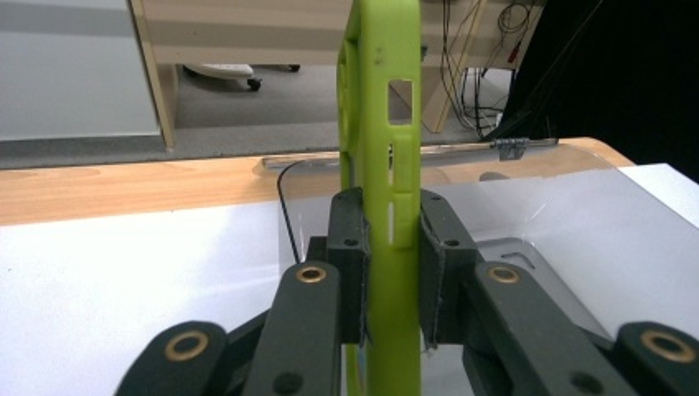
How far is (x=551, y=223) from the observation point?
297 millimetres

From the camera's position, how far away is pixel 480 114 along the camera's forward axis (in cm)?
188.1

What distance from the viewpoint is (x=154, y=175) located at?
34.7 centimetres

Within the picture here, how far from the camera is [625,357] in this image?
0.06 metres

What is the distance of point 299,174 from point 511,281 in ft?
0.47

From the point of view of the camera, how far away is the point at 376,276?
9.2 centimetres

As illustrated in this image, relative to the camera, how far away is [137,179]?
1.120 ft

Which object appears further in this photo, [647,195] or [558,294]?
[558,294]

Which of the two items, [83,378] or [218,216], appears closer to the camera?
[83,378]

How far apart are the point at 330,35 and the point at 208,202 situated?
112.5 cm

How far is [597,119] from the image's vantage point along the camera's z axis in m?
1.33

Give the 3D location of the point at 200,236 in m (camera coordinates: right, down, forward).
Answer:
(-0.116, 0.030, 0.274)

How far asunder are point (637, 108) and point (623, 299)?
1.28 meters

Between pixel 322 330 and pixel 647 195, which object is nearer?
pixel 322 330

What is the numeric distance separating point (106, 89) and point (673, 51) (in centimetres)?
178.0

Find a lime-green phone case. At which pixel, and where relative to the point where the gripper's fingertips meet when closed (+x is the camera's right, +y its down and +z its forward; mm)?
(383, 205), offset (-1, -6, -22)

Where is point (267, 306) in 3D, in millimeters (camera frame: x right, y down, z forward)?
(-55, 72, 238)

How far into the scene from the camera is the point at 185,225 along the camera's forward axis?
11.06 inches
